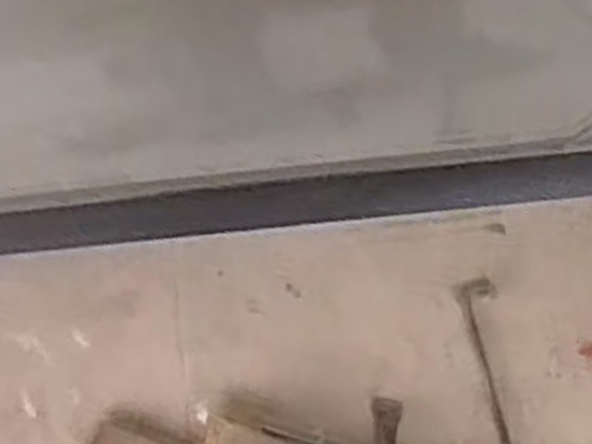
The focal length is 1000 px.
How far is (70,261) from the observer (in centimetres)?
130.5

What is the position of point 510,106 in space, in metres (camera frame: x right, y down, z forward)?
(0.288, -0.155, 1.331)

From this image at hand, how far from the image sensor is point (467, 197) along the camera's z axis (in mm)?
1059

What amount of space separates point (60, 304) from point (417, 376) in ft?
1.566

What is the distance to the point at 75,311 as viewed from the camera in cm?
130.8

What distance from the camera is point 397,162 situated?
3.287ft

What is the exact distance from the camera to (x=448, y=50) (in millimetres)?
1309

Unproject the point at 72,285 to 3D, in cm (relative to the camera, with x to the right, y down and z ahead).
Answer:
(-29.1, 8.3, 130.7)

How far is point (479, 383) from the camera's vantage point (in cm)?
132.0

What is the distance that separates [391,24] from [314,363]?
0.459 meters

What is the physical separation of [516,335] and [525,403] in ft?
0.306

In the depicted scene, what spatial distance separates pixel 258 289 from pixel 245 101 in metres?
0.252

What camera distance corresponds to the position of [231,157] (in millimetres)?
1298

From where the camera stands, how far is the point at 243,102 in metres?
1.275

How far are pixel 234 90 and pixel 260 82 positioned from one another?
0.118 feet

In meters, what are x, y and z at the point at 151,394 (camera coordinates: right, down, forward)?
(-0.189, 0.225, 1.300)

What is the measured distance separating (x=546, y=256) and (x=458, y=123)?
223 millimetres

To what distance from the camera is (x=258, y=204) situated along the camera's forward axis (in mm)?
1109
